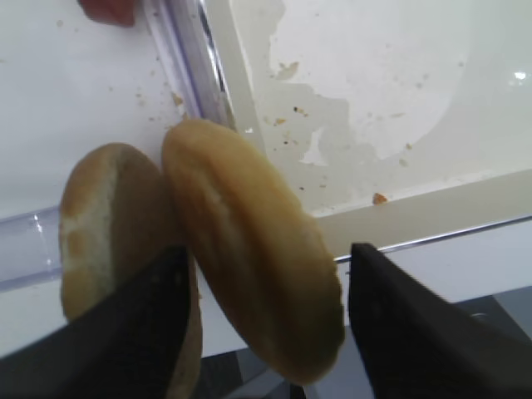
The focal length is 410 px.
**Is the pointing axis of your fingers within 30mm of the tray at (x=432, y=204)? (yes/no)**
no

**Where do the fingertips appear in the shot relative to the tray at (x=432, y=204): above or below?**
below

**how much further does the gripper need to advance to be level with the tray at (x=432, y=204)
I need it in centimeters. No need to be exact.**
approx. 7cm

